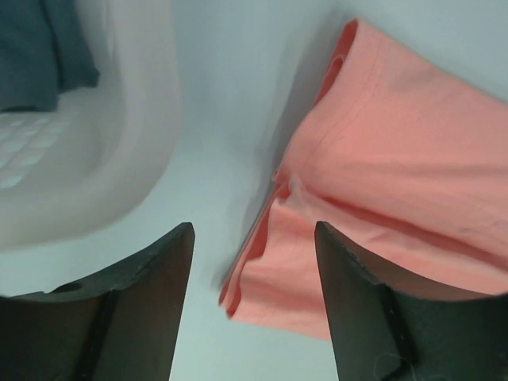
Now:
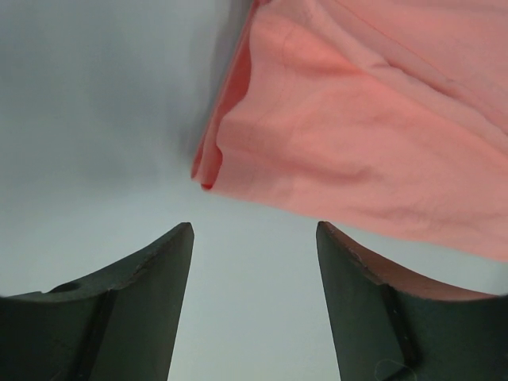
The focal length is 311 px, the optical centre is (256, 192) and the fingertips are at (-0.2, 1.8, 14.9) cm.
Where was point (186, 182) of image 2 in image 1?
[214, 308]
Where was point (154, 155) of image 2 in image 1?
[192, 286]
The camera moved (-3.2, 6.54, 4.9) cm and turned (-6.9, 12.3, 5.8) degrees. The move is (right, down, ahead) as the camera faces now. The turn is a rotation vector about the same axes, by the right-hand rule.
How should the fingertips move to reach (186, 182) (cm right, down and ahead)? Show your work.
Match in image 1: (214, 308)
Lens distortion: small
Without the rotation = (214, 308) rotated by (6.9, -12.3, -5.8) degrees = (156, 278)
Shift in y = 278 - 182 = 96 px
Pixels from centre = 278 - 192 = 86 px
Depth = (focal length · move down - pixels from centre · move ahead) / shift = (311 · 6.54 - 86 · 4.9) / 96 = (2033.94 - 421.4) / 96 = 1612.54 / 96 = 16.8 cm
Right of the camera = (x - centre x) · depth / focal length = (186 - 256) · 16.8 / 311 = -3.8 cm
Down from the camera = (y - centre y) · depth / focal length = (182 - 192) · 16.8 / 311 = -0.5 cm
Offset = (right, down, depth) - fingertips = (-3.8, -0.5, 16.8) - (-0.2, 1.8, 14.9) = (-3.6, -2.3, 1.9) cm
Between the fingers? no
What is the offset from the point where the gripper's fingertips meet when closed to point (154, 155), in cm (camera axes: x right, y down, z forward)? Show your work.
Match in image 1: (192, 286)
Lens distortion: small
Without the rotation = (192, 286) rotated by (6.9, -12.3, -5.8) degrees = (130, 261)
Shift in y = 261 - 155 = 106 px
Pixels from centre = 261 - 192 = 69 px
Depth = (focal length · move down - pixels from centre · move ahead) / shift = (311 · 6.54 - 69 · 4.9) / 106 = (2033.94 - 338.1) / 106 = 1695.84 / 106 = 16.0 cm
Right of the camera = (x - centre x) · depth / focal length = (154 - 256) · 16.0 / 311 = -5.2 cm
Down from the camera = (y - centre y) · depth / focal length = (155 - 192) · 16.0 / 311 = -1.9 cm
Offset = (right, down, depth) - fingertips = (-5.2, -1.9, 16.0) - (-0.2, 1.8, 14.9) = (-5.0, -3.7, 1.1) cm
Between the fingers? no
